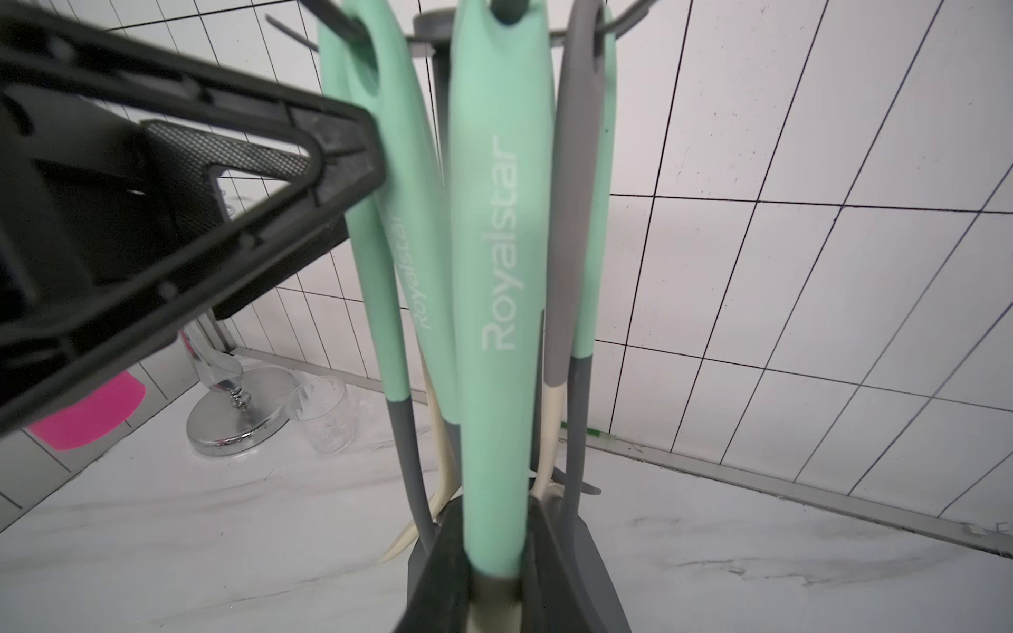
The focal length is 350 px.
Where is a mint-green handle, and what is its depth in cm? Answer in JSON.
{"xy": [501, 62], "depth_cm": 5.3}
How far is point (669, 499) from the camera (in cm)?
40.1
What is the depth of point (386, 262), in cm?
10.6
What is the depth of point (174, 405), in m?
0.568
